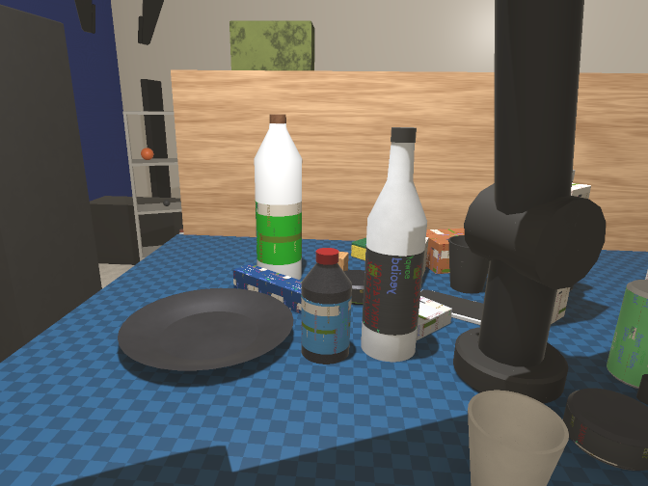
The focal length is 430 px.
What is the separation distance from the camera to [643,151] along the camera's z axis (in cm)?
106.4

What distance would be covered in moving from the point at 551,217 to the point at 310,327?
0.305 metres

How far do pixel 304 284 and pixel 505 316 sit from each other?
24.3cm

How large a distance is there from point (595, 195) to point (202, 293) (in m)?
0.990

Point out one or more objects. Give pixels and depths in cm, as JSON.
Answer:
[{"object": "bottle", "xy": [279, 201], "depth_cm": 76.7}, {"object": "can", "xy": [615, 429], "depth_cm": 41.4}, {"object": "plate", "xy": [205, 329], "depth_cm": 63.8}]

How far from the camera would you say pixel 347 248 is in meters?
1.039

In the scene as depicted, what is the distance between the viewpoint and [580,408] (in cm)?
44.2

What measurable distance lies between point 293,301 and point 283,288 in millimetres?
28

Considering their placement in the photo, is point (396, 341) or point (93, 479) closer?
point (93, 479)

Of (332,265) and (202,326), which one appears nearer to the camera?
(332,265)

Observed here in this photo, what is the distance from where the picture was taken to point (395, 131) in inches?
20.19

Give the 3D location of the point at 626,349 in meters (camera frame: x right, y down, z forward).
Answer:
(0.368, 0.130, 0.533)

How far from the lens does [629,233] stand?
44.32 inches

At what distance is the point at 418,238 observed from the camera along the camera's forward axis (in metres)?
0.531

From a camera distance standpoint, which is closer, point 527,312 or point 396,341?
point 527,312

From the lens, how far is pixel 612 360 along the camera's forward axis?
1.816 ft

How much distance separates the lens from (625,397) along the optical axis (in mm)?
460

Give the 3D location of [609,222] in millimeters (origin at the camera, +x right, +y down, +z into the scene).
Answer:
(733, -53, 1120)
